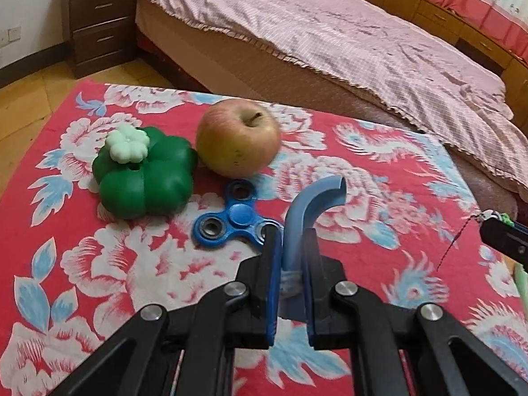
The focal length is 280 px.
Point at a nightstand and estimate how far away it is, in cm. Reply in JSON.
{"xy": [97, 6], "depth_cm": 93.2}
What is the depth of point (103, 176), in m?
0.179
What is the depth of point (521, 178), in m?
0.542
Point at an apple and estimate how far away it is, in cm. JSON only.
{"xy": [239, 139], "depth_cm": 20.6}
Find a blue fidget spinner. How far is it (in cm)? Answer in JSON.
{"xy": [239, 219], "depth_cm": 20.6}
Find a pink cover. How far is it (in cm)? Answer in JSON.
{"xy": [313, 24], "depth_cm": 87.1}
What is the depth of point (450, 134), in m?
0.633
